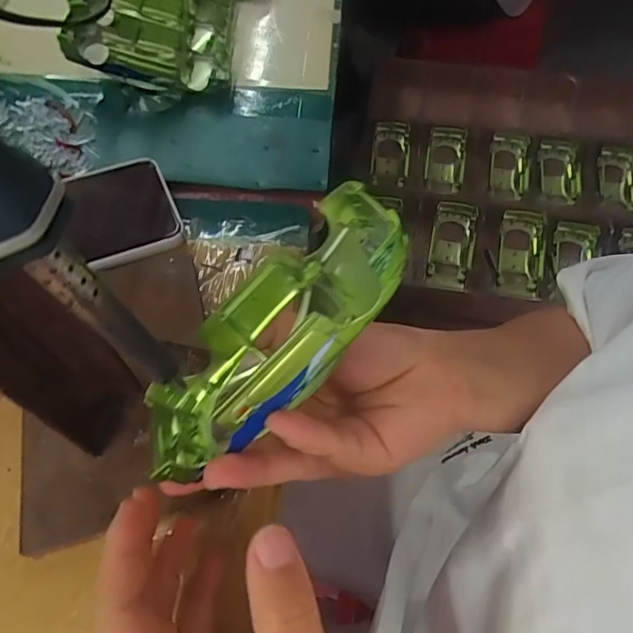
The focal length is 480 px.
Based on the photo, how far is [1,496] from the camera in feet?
0.783

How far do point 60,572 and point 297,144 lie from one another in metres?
0.312

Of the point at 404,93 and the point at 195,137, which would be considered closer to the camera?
the point at 195,137

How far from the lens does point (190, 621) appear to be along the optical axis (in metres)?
0.201

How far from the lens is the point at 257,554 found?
15.2 centimetres

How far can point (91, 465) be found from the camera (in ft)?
0.782

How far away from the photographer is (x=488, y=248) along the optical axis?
61.2cm

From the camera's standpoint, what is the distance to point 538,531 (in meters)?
0.195

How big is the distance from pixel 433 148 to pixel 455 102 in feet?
0.547

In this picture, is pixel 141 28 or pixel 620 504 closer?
pixel 620 504

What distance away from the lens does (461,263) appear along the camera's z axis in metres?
0.616

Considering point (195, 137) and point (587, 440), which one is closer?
point (587, 440)

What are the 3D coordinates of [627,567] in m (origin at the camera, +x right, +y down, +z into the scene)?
(0.105, 0.085, 0.164)

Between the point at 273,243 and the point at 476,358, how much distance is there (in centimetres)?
15.6

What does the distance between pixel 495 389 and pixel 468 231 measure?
43.6 centimetres

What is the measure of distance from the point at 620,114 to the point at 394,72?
0.396 meters

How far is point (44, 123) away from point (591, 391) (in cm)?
41.8

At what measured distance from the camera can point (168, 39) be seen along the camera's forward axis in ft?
1.329

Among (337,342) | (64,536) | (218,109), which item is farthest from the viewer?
(218,109)

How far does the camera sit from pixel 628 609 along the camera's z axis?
6.28 inches

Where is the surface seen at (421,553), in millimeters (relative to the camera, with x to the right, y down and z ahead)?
(76, 171, 348)

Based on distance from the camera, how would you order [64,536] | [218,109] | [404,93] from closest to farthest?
[64,536] → [218,109] → [404,93]

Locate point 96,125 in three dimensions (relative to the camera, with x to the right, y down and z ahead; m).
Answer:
(-0.175, -0.152, 0.384)
